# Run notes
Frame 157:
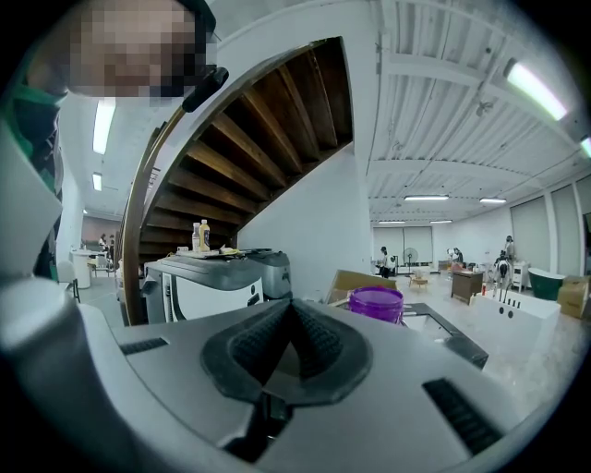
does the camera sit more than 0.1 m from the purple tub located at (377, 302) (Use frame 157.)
Yes.
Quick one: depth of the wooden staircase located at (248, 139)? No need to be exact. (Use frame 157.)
Somewhere near 1.1 m.
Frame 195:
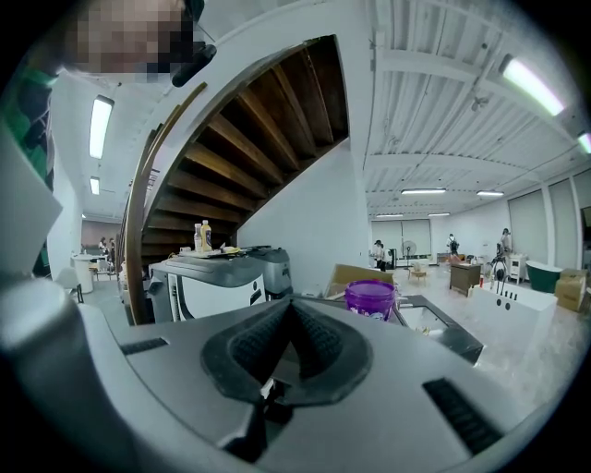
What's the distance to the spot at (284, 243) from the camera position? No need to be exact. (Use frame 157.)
About 1.8 m.
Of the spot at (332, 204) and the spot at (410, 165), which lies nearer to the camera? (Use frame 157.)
The spot at (332, 204) is the nearer one.
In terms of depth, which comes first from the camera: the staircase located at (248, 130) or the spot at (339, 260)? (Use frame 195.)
The staircase located at (248, 130) is in front.
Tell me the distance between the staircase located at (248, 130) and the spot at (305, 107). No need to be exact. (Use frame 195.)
Looks like 0.6 m.
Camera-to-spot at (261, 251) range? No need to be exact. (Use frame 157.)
Approximately 1.4 m.
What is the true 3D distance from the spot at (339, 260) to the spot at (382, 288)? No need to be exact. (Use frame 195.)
Just about 1.2 m.
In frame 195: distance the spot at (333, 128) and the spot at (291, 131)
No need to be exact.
0.7 m
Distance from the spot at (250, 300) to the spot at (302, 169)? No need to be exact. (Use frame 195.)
Estimated: 1.7 m.
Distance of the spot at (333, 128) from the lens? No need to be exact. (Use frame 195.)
The depth is 1.5 m.
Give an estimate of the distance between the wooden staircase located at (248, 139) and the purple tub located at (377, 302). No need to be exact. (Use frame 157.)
Somewhere around 1.4 m.
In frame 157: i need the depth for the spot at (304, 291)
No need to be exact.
Estimated at 1.7 m.
